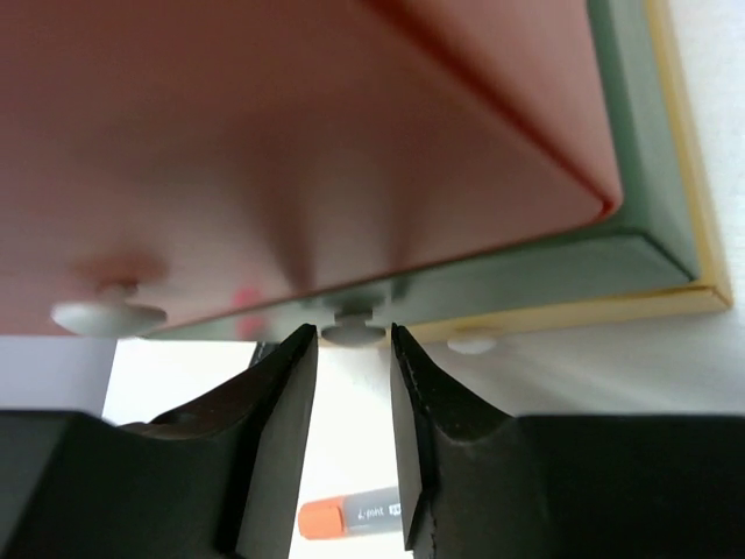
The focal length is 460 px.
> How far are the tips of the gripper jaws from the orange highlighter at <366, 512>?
16.3 centimetres away.
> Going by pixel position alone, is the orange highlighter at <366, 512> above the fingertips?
No.
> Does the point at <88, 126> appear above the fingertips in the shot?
Yes.
